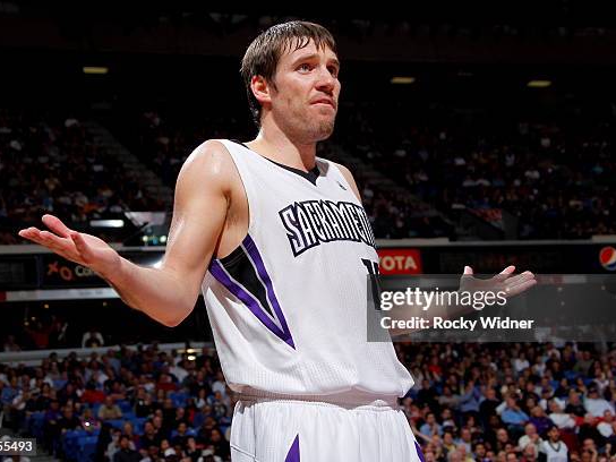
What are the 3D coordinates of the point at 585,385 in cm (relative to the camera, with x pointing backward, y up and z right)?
(-1558, -247, 444)

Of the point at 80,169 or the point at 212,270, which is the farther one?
the point at 80,169

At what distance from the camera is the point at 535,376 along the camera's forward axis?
16.2 metres

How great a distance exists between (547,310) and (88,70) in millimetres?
12590

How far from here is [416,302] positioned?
3.14m

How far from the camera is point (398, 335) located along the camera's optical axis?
124 inches

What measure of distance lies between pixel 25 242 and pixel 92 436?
6.29m

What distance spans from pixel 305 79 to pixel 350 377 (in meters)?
0.86

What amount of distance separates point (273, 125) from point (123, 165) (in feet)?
69.2

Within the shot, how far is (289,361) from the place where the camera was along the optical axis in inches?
102

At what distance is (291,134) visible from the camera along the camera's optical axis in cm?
288

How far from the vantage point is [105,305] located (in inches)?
922

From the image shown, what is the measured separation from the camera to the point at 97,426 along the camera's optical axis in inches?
501

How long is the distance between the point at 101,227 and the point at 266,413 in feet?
52.0

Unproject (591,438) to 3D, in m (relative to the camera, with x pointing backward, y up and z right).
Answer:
(-12.78, -2.72, 3.72)

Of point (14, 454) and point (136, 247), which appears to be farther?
point (136, 247)

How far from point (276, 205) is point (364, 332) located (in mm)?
429

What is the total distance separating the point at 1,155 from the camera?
71.2 ft

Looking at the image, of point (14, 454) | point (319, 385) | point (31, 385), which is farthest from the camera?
point (31, 385)

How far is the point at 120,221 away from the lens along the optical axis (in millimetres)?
18207

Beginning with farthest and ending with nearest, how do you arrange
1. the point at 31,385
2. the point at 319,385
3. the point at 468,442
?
the point at 31,385 → the point at 468,442 → the point at 319,385

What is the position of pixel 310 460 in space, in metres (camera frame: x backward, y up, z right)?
(-2.58, -0.61, 0.01)

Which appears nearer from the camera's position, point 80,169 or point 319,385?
point 319,385
